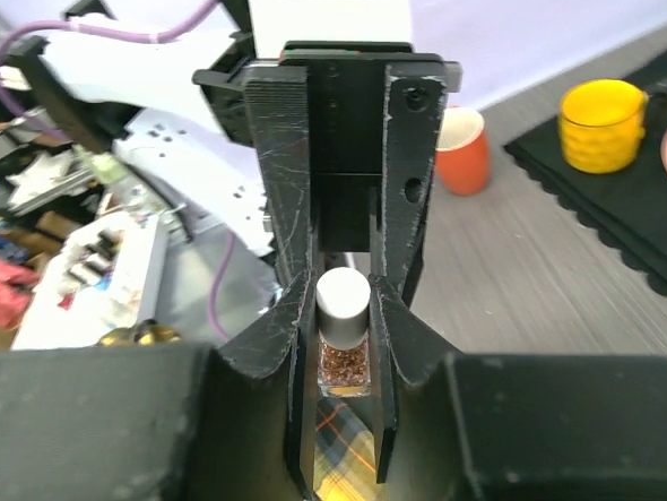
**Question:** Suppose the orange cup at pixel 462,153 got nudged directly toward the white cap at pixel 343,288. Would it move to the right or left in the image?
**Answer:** left

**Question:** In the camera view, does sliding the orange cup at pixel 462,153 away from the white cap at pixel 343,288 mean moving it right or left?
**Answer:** right

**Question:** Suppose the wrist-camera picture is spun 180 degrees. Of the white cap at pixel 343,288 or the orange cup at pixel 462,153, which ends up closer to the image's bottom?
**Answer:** the orange cup

